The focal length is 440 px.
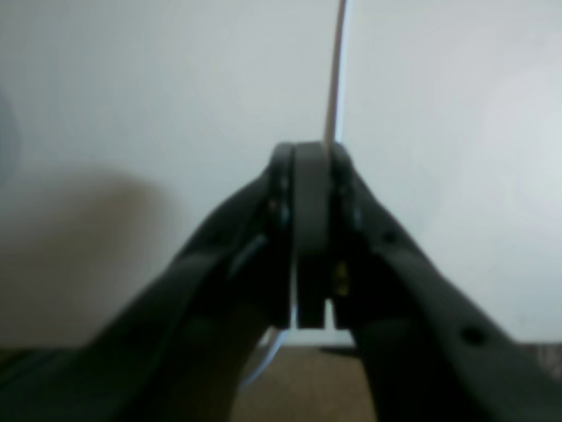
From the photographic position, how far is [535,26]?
0.575 feet

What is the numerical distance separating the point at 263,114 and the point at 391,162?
0.061 metres

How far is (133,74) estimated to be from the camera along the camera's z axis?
0.208 m

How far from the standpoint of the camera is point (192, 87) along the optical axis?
0.203 m

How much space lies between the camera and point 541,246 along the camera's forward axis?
7.02 inches

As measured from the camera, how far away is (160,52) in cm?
20.5

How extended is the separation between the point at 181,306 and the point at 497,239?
0.156 metres

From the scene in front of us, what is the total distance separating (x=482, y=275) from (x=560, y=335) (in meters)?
0.040

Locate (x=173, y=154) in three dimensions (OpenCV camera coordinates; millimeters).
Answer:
(-50, -26, 206)

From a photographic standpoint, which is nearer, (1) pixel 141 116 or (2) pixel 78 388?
(2) pixel 78 388

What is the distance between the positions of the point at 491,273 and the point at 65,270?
19.7cm

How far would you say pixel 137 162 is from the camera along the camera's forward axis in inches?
8.24

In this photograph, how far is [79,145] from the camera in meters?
0.215

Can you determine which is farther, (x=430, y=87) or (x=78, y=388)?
(x=430, y=87)

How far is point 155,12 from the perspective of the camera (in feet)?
0.673

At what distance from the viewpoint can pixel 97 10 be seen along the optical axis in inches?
8.31

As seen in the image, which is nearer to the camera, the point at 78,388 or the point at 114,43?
the point at 78,388

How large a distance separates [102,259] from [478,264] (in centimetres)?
17.2

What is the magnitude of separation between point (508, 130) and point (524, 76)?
24 mm

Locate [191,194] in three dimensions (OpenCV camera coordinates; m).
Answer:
(-0.041, -0.008, 0.204)

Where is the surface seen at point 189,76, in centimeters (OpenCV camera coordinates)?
(-4.2, -6.3, 20.3)
